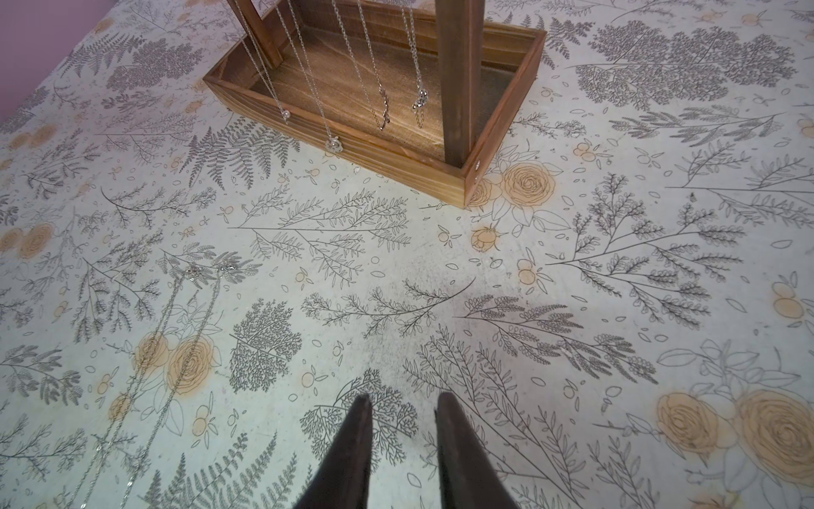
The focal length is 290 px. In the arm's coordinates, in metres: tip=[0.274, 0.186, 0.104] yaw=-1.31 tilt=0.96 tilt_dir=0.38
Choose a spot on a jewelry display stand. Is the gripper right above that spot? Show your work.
Jewelry display stand: pixel (476, 59)
Going straight down, the gripper lands at: (429, 411)
Offset right in the image ≈ 0.041 m
Offset up in the image ≈ 0.158 m
Image right, in the arm's axes = (cos(yaw), sin(yaw)) = (cos(-1.31), sin(-1.31)) = (0.258, -0.966)
Image up, in the arm's axes = (-sin(yaw), cos(yaw)) = (0.966, 0.258)
Move = offset right × image right + offset up × image up = 0.041 × (0.258, -0.966) + 0.158 × (0.966, 0.258) = (0.163, 0.001) m
New position = tip + move = (0.274, 0.186) + (0.163, 0.001) = (0.437, 0.187) m
Distance to move = √(0.163² + 0.001²) = 0.163 m
Lined up (within 0.02 m)? 0.163 ≥ 0.02, so no
